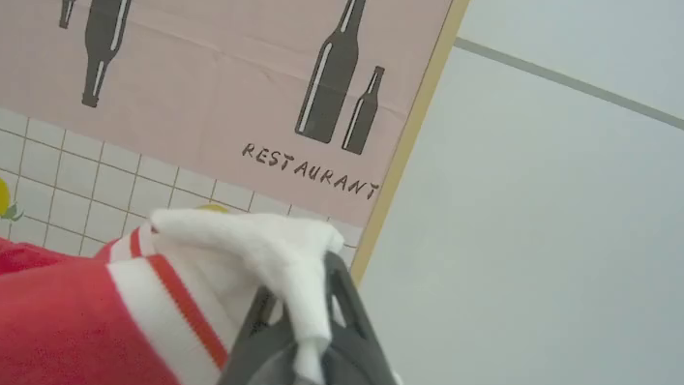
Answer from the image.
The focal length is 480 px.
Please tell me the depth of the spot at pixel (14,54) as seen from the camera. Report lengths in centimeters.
about 54.5 cm
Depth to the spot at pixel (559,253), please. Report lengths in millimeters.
about 811 mm
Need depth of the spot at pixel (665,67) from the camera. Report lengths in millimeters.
about 773 mm
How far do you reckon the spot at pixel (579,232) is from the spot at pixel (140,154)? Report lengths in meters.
about 0.679 m
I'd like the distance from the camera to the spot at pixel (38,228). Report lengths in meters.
about 0.584 m
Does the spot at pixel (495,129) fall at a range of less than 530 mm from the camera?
no
